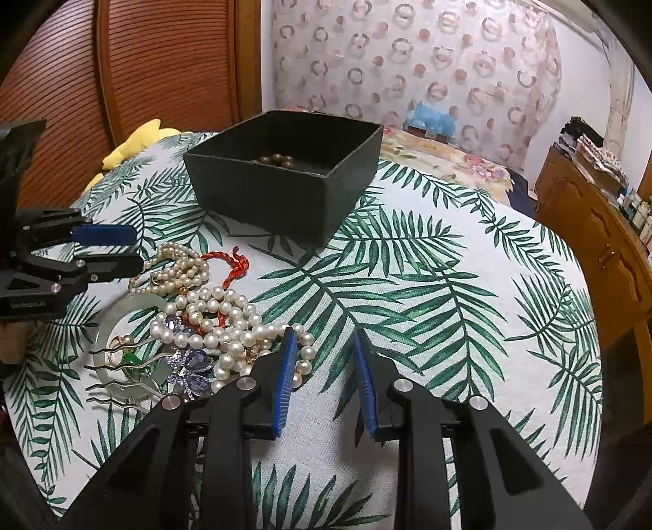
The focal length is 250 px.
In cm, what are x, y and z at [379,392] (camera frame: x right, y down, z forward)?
(1.9, 4.0, 7.7)

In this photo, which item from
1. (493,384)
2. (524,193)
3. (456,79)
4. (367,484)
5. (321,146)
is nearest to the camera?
(367,484)

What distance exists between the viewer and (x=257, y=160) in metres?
0.246

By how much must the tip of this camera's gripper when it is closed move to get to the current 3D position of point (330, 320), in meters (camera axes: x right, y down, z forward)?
(0.002, -0.011, 0.010)

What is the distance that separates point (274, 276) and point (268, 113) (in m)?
0.191

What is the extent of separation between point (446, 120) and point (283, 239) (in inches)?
75.92

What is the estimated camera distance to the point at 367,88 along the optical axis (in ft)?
5.036

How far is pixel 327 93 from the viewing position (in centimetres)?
168.0

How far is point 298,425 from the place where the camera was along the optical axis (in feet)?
0.336

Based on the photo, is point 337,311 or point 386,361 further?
point 337,311

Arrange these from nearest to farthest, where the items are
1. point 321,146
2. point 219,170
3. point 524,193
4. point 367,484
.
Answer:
point 367,484
point 219,170
point 321,146
point 524,193

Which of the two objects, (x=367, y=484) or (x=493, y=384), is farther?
(x=493, y=384)

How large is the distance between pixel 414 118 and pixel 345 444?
203.4cm

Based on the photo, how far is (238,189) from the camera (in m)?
0.163

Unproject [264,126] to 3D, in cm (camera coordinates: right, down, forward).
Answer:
(-6.5, -15.9, 23.0)

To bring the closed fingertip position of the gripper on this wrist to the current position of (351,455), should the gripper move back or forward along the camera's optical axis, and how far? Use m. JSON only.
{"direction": "back", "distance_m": 0.036}

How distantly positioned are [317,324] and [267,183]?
0.299 ft

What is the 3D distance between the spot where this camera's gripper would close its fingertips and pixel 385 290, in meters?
0.051

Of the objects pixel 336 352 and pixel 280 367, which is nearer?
pixel 280 367

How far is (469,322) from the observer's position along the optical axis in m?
0.138

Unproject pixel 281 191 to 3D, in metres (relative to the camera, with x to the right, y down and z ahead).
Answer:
(-0.027, -0.052, 0.148)

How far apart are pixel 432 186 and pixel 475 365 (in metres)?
0.190

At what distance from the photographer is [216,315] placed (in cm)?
13.6

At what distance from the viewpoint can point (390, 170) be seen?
25.5 cm

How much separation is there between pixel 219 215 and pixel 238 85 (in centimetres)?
133.2

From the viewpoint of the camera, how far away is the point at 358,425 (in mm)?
103

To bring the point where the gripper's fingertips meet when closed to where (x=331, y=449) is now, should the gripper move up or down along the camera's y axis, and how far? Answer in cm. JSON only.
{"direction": "down", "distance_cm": 4.3}
